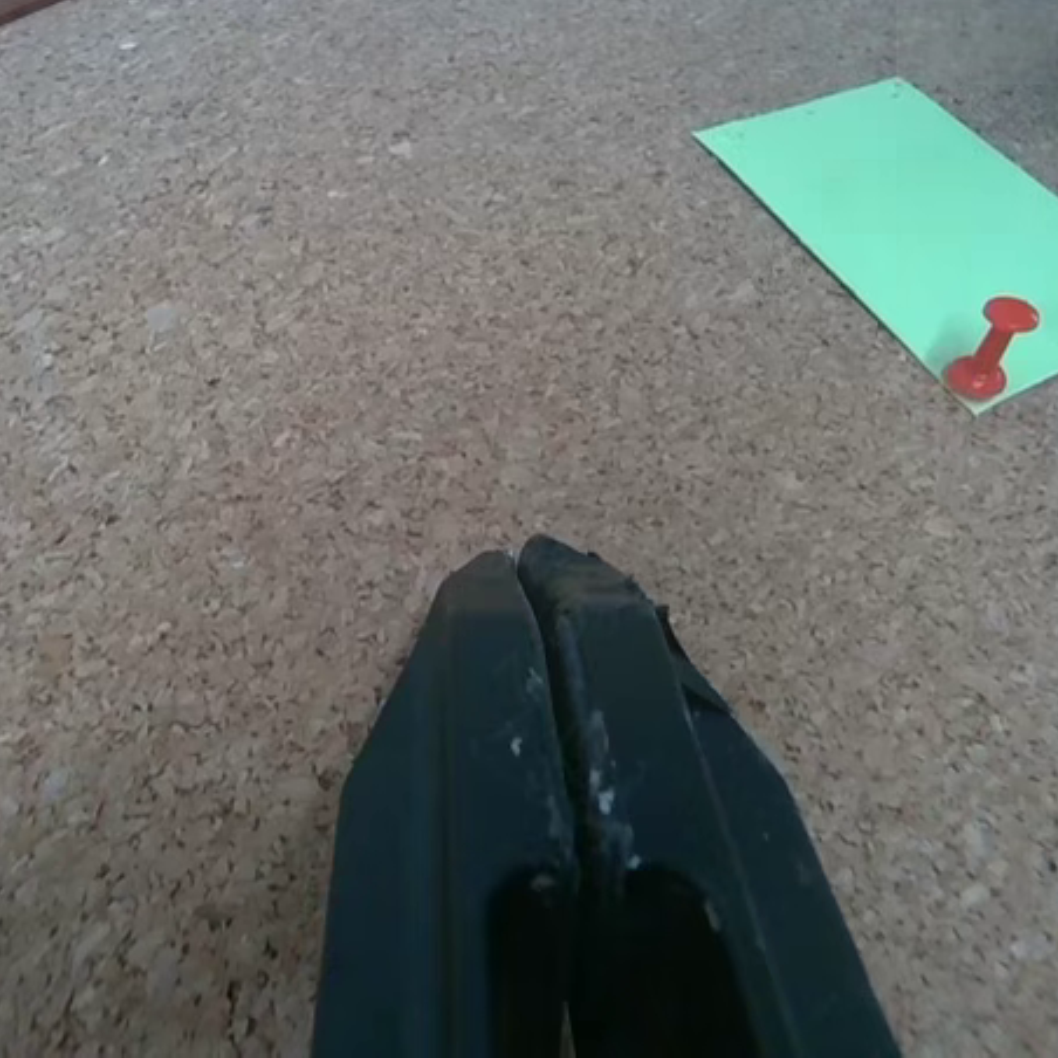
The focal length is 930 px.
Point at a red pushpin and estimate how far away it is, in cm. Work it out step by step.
Pixel: (988, 347)
Edges: (964, 396), (1023, 301)
Apparent span = sqrt((1023 - 964)**2 + (396 - 301)**2) = 112 px
Actual span ~ 1.4 cm
Depth = focal length * actual span / apparent span = 930 * 1.4 / 112 = 11.6 cm
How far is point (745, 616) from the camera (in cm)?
10.6
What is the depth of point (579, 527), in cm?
11.2
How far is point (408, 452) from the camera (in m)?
0.117
